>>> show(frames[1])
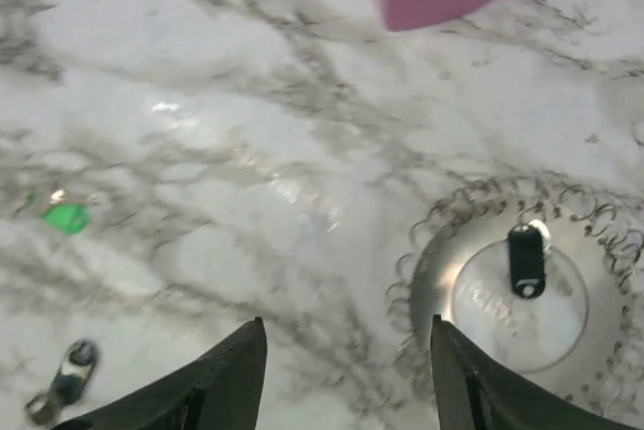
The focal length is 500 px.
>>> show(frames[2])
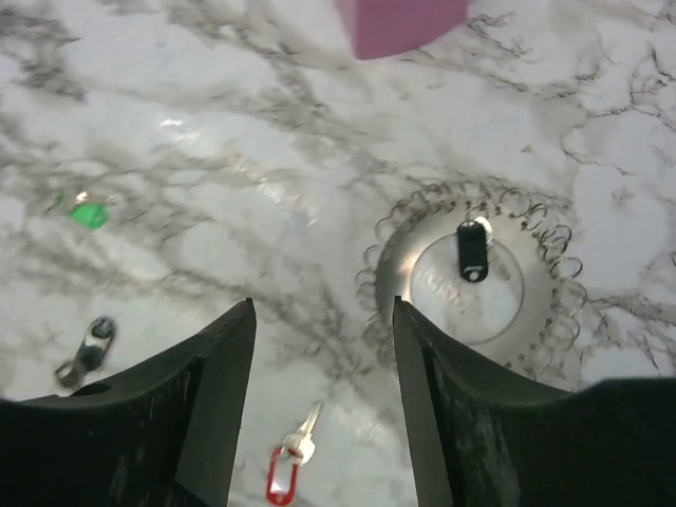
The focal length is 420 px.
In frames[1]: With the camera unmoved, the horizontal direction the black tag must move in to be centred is left.
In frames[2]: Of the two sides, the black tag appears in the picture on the right.
